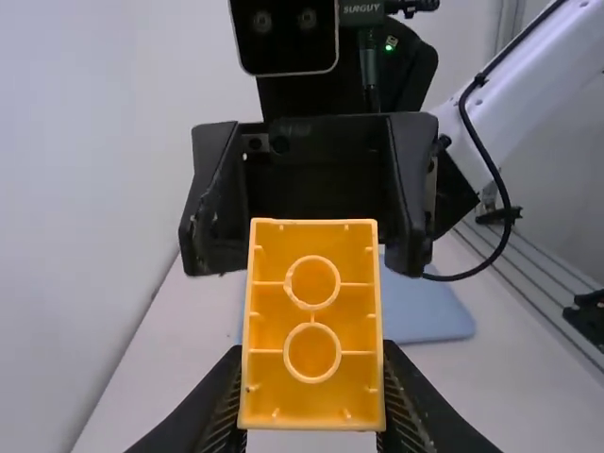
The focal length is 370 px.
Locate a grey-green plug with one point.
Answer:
(362, 10)

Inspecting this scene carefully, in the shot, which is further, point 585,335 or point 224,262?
point 585,335

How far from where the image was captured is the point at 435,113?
0.28 m

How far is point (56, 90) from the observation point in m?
0.47

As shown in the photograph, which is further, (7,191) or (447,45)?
(447,45)

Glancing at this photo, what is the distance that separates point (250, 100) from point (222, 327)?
0.52 metres

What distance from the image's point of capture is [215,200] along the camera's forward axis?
0.12m

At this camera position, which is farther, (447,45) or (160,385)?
(447,45)

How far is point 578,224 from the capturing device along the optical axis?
0.81 meters

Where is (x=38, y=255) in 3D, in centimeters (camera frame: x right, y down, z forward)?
(-31.5, 2.9, 42.2)

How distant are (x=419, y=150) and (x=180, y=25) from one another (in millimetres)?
812

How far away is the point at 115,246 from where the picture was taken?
1.972 ft

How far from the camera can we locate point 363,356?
0.273ft

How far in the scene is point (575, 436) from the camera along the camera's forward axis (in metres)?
0.42

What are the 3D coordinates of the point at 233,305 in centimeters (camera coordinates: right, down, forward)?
(-14.3, 14.0, 68.7)

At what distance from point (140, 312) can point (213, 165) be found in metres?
0.64

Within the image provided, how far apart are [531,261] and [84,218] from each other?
2.682 feet

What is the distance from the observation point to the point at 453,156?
0.853ft
